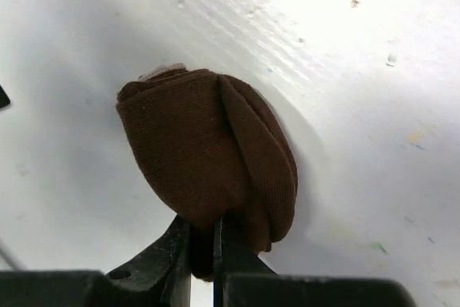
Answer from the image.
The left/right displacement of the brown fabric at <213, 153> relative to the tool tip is 4 mm to the right.
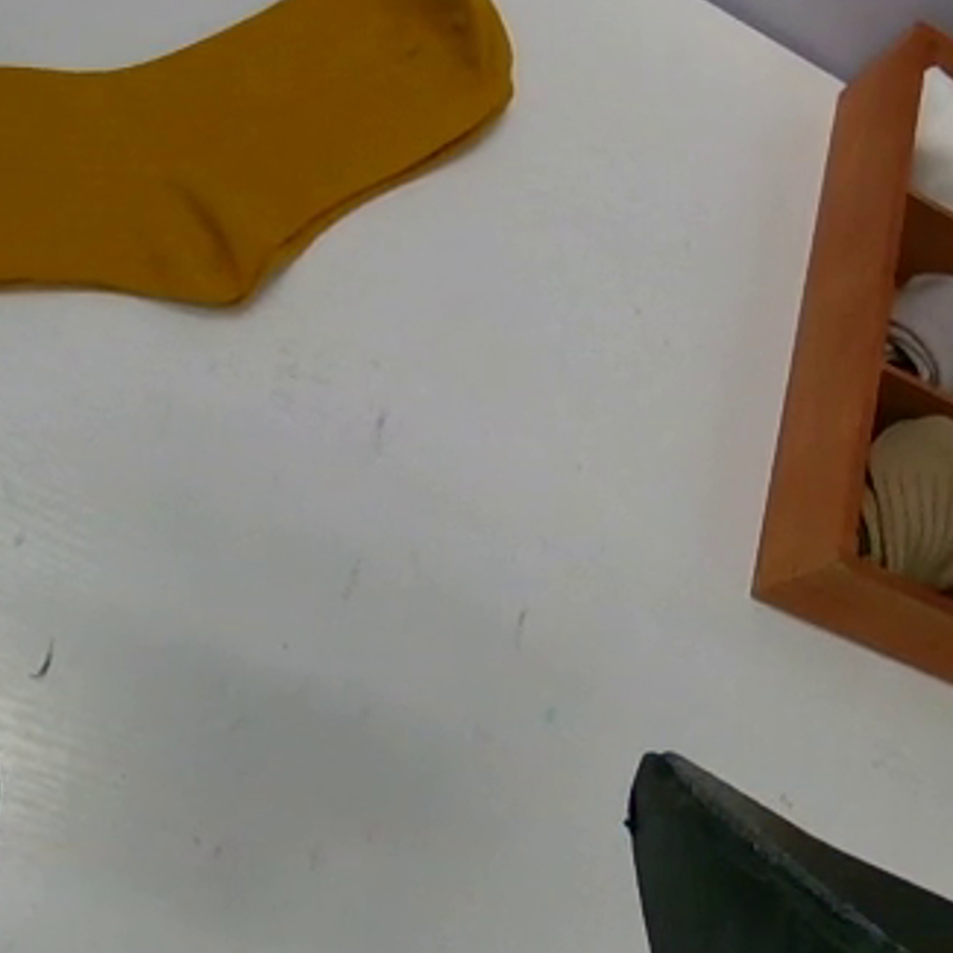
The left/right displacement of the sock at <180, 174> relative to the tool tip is 59 mm to the left.
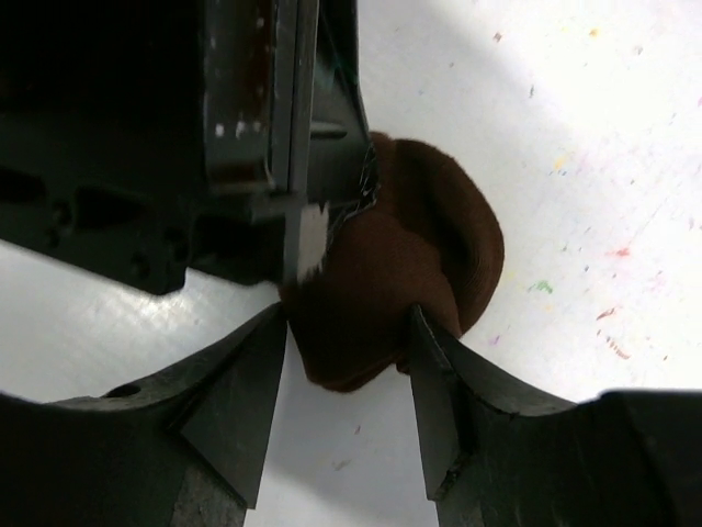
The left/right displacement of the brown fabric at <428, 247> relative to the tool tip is 28 mm to the right.
